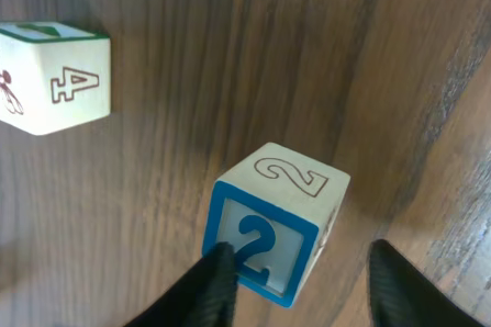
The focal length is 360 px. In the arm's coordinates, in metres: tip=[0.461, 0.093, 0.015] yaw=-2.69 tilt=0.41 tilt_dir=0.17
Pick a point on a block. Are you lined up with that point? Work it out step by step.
Block: at (277, 195)
Spot straight below the gripper: (296, 268)
Error right in the image ≈ -0.005 m
Error up in the image ≈ 0.021 m
Image right, in the arm's axes = (cos(yaw), sin(yaw)) = (cos(-2.69), sin(-2.69)) = (-0.900, -0.436)
Image up, in the arm's axes = (-sin(yaw), cos(yaw)) = (0.436, -0.900)
Move = error right × image right + error up × image up = -0.005 × (-0.900, -0.436) + 0.021 × (0.436, -0.900) = (0.014, -0.017) m
New position = tip + move = (0.461, 0.093) + (0.014, -0.017) = (0.475, 0.076) m
Length of the move = √(0.014² + (-0.017)²) = 0.022 m
Lined up (within 0.02 m)? 0.022 ≥ 0.02, so no
